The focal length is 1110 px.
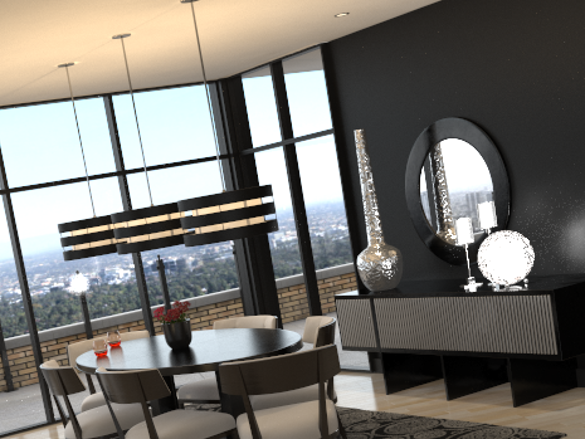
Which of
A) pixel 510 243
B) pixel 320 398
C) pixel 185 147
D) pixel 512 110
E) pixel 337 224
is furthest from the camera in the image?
pixel 185 147

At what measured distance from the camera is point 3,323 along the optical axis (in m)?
9.25

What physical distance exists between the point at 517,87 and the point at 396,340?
6.31ft

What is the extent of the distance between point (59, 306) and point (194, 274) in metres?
1.36

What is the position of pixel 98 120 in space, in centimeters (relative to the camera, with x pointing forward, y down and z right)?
(988, -87, -171)

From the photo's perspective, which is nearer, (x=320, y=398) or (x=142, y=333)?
(x=320, y=398)

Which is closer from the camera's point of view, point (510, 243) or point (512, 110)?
point (510, 243)

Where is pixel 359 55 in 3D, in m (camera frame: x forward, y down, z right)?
(8.99, -1.25, 0.51)

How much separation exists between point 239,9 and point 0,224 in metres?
3.46

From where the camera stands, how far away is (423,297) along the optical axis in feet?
25.7

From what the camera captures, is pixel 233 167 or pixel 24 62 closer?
pixel 24 62

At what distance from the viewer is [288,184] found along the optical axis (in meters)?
9.93

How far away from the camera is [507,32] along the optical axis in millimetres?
7715

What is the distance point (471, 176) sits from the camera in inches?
320

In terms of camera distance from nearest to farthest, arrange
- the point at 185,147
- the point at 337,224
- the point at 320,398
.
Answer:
the point at 320,398 < the point at 337,224 < the point at 185,147

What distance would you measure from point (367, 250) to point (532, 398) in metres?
1.78

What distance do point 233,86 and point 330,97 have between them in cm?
151

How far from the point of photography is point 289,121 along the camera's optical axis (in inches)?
388

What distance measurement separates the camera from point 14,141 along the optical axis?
944cm

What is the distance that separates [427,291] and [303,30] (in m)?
2.11

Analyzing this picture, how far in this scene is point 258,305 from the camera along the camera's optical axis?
10511 millimetres

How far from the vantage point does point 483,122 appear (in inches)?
315

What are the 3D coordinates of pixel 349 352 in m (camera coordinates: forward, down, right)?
(9.65, 1.15, 0.49)
